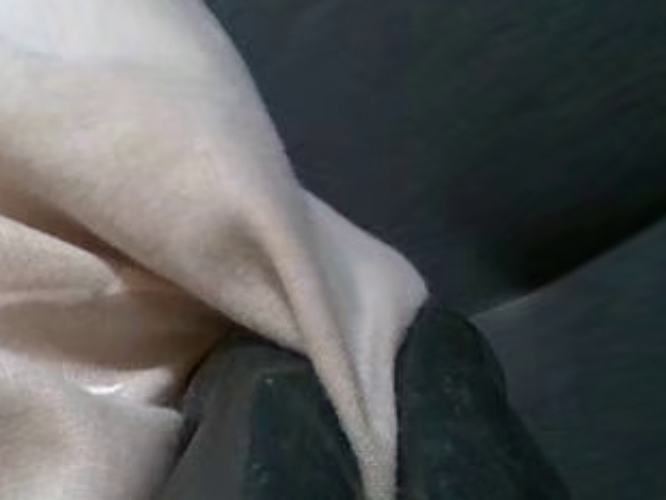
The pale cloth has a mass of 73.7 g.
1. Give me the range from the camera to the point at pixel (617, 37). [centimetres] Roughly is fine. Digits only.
20
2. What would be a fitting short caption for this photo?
Pale cloth pinched by a dark gripper
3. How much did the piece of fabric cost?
The photo can't tell us that.
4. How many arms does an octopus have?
Eight
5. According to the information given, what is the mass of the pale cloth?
73.7 g
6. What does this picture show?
A close-up of pale, beige-pink fabric being pinched between two dark gripper fingers, with a dark grey background behind it.
